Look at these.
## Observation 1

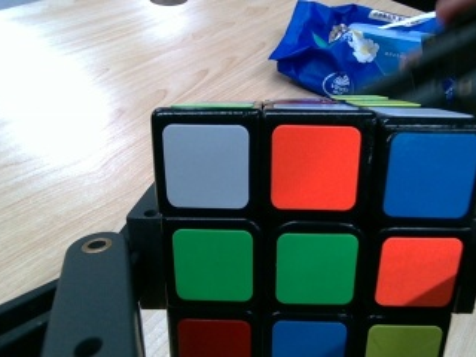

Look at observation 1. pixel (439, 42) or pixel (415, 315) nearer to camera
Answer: pixel (415, 315)
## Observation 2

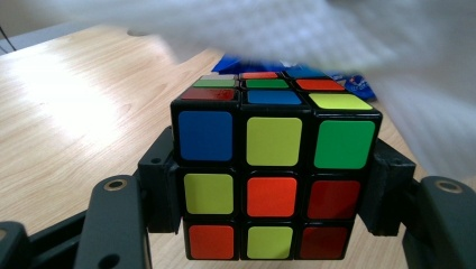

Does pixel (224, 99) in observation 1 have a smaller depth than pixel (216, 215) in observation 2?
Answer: no
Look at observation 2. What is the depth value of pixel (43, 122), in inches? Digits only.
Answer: 9.6
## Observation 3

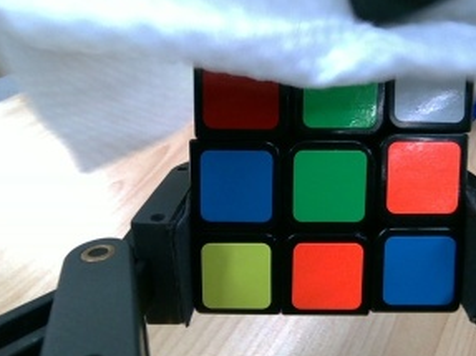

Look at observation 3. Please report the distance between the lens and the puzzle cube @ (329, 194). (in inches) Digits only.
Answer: 3.1
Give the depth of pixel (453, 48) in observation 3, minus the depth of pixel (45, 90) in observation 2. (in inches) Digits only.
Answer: -8.5
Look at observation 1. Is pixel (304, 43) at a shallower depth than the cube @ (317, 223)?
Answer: no
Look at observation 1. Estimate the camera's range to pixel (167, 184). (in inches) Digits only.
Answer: 2.8
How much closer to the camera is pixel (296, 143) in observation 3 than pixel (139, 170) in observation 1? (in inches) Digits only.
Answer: 5.8
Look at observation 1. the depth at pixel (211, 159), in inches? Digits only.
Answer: 2.7
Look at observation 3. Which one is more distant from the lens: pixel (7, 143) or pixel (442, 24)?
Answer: pixel (7, 143)
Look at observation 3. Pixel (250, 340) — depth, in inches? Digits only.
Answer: 6.8
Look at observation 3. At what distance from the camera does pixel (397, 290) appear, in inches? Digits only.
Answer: 3.1
